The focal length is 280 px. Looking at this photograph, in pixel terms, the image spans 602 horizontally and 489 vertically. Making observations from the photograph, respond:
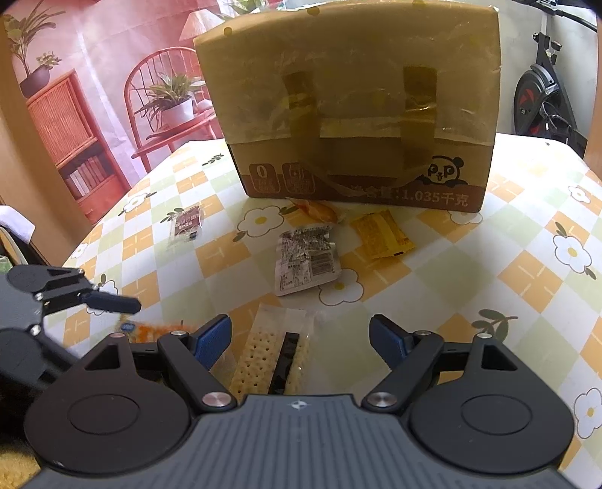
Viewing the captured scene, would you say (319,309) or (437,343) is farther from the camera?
(319,309)

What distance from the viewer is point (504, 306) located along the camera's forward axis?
186 millimetres

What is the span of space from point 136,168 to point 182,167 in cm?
59.0

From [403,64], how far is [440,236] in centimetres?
16.9

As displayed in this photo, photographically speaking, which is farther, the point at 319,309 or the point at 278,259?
the point at 278,259

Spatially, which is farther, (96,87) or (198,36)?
(96,87)

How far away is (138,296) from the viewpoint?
0.29 metres

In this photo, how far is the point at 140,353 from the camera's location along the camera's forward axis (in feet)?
0.25

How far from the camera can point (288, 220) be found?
325 millimetres

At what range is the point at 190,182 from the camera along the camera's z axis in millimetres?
464

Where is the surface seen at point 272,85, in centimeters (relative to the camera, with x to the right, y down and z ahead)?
(-2.6, -16.2, 24.5)

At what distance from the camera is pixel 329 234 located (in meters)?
0.29

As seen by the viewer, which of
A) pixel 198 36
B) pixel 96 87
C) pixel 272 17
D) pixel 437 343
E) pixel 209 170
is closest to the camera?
pixel 437 343

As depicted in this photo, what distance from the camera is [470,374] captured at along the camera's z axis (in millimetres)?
59

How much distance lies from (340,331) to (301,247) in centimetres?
10.0

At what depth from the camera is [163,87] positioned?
880mm

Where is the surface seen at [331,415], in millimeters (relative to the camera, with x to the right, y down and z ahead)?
(7, 35, 51)

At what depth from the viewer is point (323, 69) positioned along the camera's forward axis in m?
0.22

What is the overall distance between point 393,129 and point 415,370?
22.9 centimetres

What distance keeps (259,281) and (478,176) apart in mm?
246

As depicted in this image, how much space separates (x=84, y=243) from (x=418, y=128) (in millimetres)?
556

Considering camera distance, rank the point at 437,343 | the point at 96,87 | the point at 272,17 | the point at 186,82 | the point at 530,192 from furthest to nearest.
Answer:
the point at 186,82 > the point at 96,87 > the point at 530,192 > the point at 272,17 > the point at 437,343

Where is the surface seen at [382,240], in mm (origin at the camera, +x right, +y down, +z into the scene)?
(80, -8, 264)
